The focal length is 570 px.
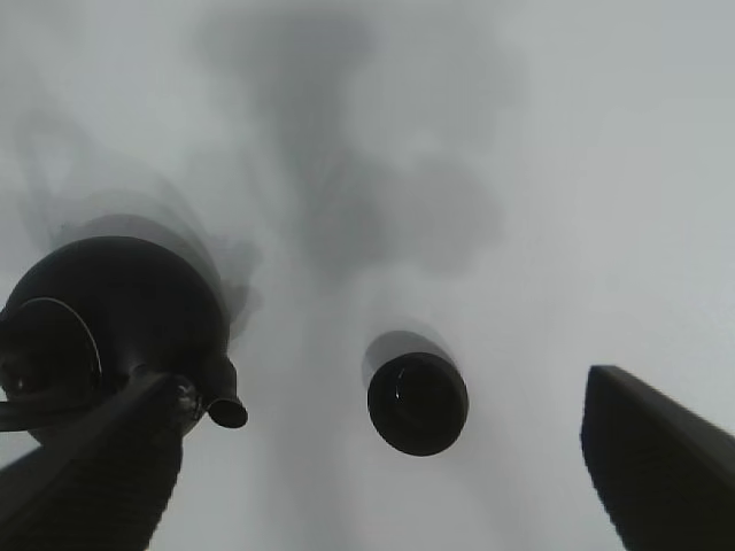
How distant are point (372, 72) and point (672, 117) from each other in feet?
0.488

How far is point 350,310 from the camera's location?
1.040ft

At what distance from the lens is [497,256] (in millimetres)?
289

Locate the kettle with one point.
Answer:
(109, 333)

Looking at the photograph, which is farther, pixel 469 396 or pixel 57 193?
pixel 57 193

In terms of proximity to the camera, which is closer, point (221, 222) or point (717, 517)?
point (717, 517)

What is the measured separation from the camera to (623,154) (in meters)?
0.271

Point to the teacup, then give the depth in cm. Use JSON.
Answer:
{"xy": [416, 402], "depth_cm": 29.1}

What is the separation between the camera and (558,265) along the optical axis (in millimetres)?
280

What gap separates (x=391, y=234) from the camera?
1.014ft

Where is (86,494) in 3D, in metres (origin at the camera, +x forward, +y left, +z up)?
(0.085, 0.041, -0.035)

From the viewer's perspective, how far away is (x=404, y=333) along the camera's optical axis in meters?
0.306

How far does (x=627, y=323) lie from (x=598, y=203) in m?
0.057

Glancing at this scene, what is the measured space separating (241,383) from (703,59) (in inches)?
11.38

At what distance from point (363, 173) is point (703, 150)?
16.2cm

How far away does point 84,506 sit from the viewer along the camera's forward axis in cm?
8.4

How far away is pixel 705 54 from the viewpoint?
260 millimetres

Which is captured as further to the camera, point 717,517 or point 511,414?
point 511,414

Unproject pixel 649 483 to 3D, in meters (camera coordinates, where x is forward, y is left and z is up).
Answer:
(0.096, -0.047, -0.038)
